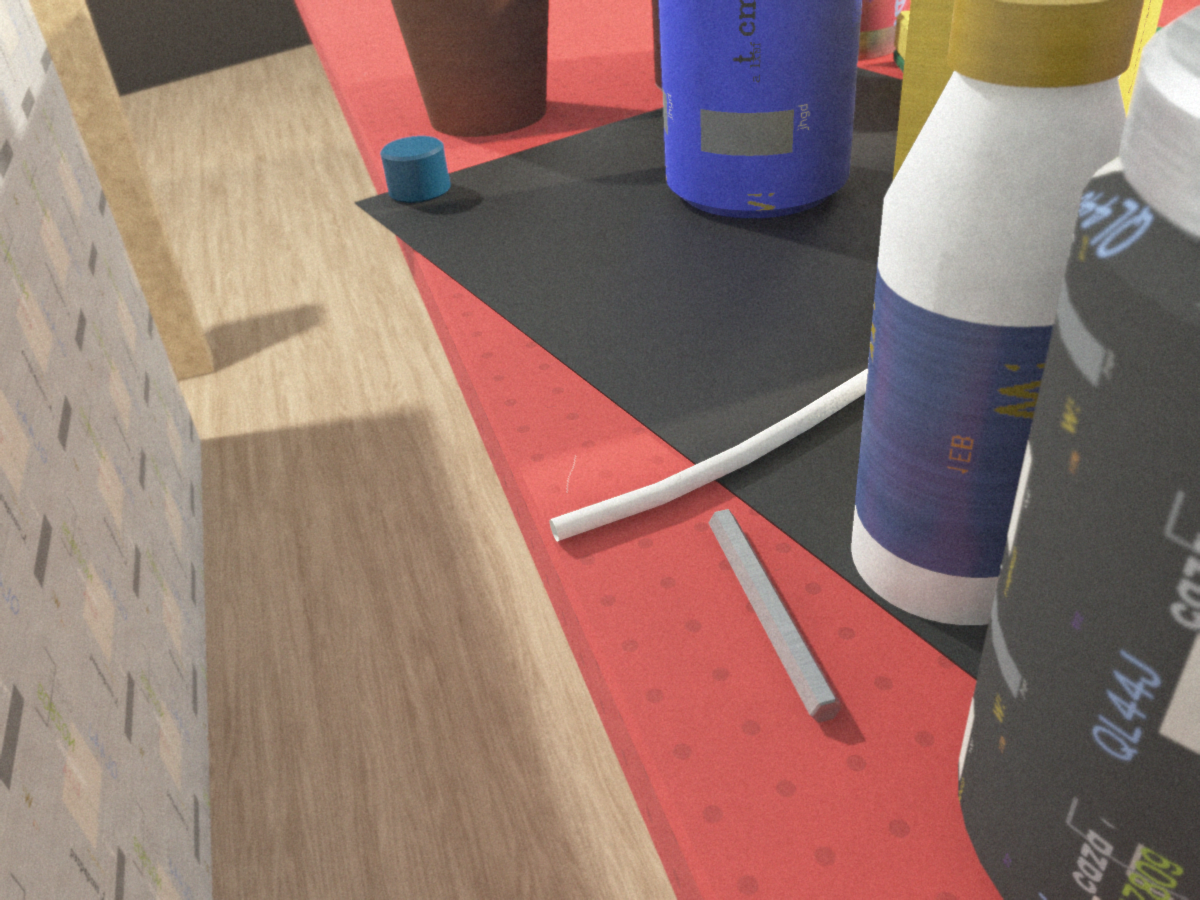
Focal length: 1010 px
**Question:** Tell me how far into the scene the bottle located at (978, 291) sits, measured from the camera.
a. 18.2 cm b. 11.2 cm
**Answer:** a.

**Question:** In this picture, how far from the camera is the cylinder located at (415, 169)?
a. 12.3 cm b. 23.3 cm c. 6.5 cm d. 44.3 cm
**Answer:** d.

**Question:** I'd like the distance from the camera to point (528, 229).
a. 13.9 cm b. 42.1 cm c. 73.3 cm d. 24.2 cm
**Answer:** b.

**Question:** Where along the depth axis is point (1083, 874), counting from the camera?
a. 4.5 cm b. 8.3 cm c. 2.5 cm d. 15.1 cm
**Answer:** d.

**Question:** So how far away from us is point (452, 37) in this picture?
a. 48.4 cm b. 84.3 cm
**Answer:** a.

